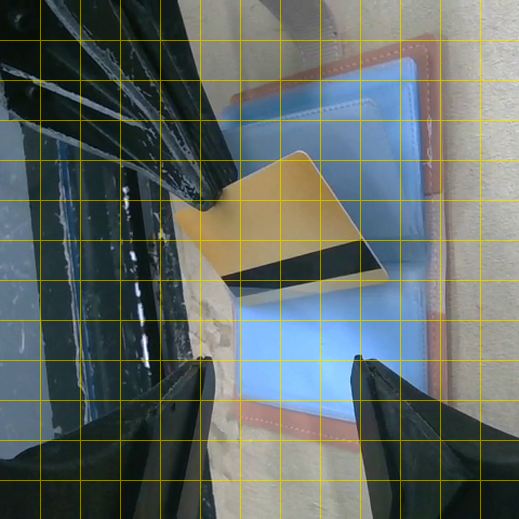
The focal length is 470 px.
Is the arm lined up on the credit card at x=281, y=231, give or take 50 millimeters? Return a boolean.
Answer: True
